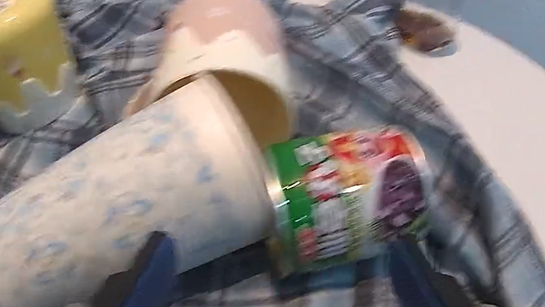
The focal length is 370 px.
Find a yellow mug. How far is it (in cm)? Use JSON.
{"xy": [12, 45], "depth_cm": 19.4}
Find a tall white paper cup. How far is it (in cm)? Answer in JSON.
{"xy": [180, 168], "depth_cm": 13.6}
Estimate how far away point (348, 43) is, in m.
0.284
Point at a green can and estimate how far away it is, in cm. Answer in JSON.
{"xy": [345, 193], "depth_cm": 14.8}
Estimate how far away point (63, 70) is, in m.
0.246
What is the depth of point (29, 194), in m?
0.131
